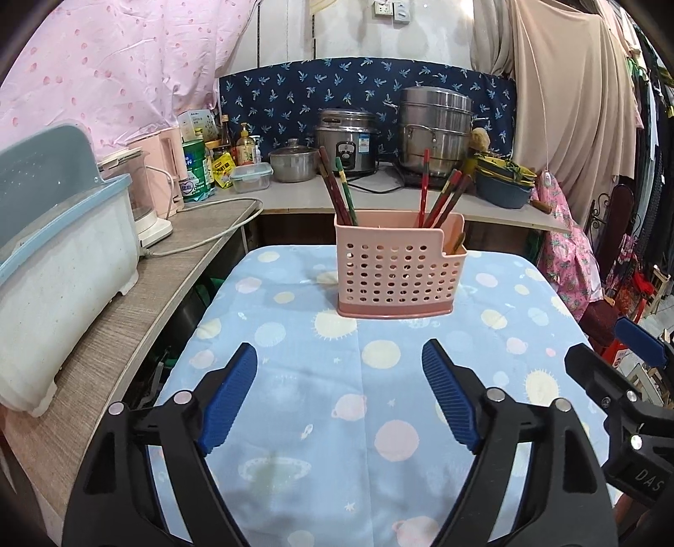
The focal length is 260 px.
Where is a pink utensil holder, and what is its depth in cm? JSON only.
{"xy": [394, 270], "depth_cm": 34.0}
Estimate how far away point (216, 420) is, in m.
0.07
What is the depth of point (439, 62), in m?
0.90
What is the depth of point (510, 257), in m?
0.53
